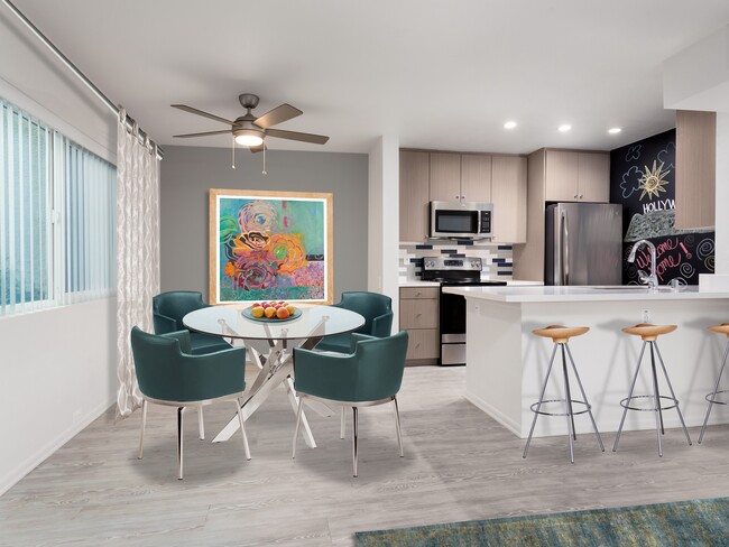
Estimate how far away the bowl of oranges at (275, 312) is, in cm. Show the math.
Endpoints: (242, 312), (301, 312)
Real size ≈ 40.1 cm
Size in pixels = 301 - 242 = 59 px
Focal length ≈ 470 px
Depth = focal length × real size / size in pixels = 470 × 40.1 / 59 = 319.4 cm
